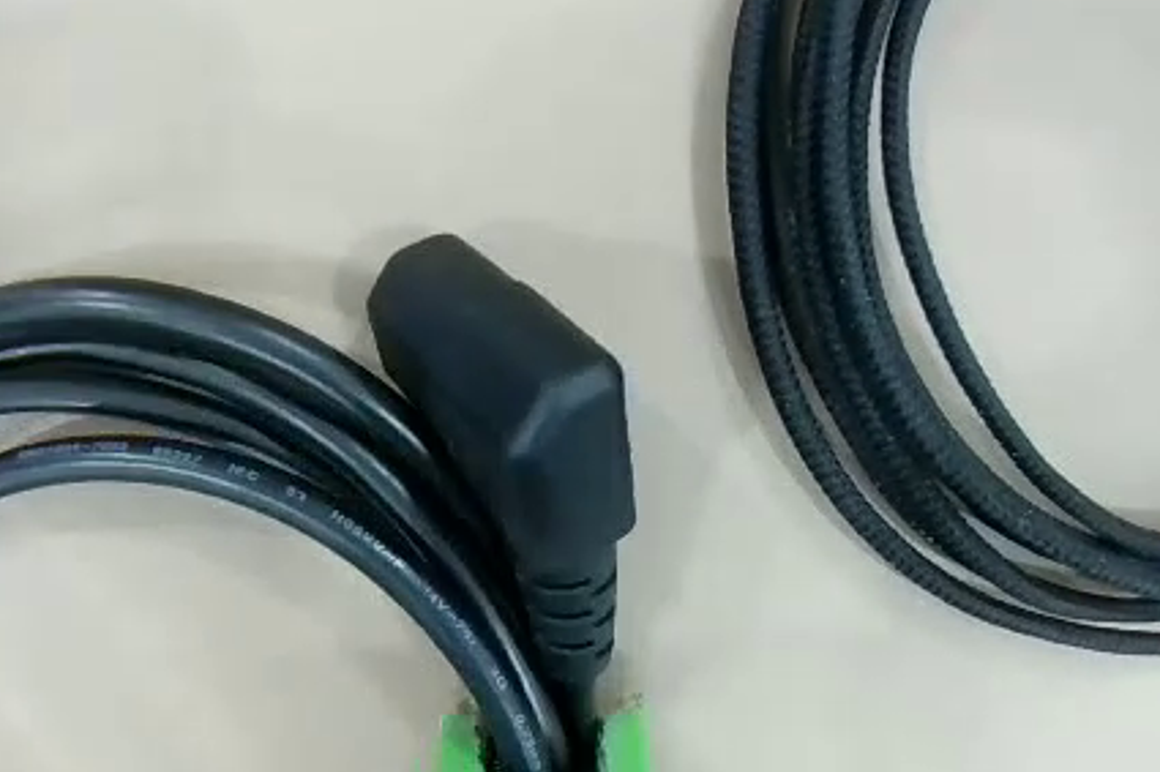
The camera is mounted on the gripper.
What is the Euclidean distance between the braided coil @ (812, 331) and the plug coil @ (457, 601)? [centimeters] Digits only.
6.0
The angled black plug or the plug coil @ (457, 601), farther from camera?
plug coil
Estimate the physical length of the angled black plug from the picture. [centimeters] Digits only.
4.9
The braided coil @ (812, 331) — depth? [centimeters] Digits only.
13.1
